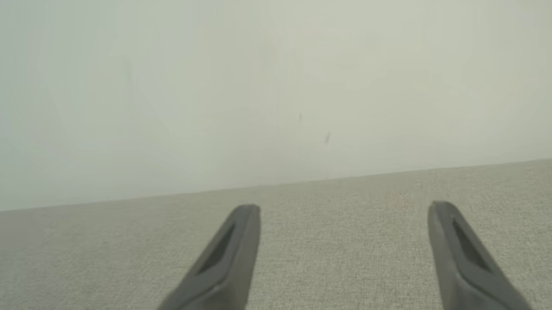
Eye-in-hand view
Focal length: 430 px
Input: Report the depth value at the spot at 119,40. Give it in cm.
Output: The camera is 66.2 cm from the spot at 119,40.
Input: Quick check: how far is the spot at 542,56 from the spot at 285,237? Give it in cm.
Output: About 41.1 cm apart.
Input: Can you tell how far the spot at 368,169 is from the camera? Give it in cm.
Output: Somewhere near 62.1 cm.
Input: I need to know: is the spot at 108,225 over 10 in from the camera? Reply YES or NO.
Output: YES.
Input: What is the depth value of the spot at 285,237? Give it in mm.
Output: The camera is 358 mm from the spot at 285,237.
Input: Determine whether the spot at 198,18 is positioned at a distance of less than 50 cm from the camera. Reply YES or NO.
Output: NO.
